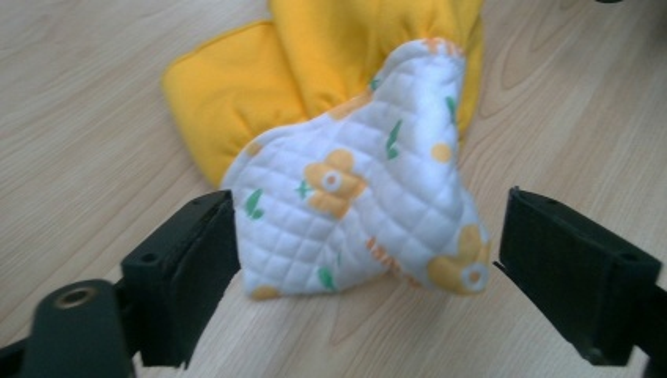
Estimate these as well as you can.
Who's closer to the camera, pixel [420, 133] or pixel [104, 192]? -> Pixel [420, 133].
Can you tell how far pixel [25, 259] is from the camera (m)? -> Roughly 0.173 m.
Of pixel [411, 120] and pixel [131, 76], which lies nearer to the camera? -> Pixel [411, 120].
